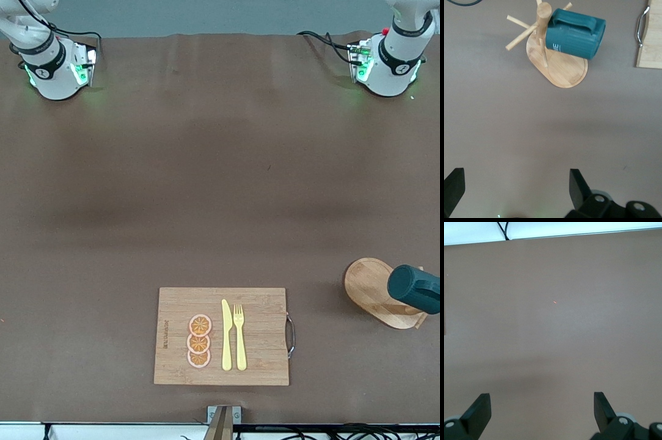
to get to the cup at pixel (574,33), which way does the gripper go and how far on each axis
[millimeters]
right 95 millimetres, up 189 millimetres and forward 172 millimetres
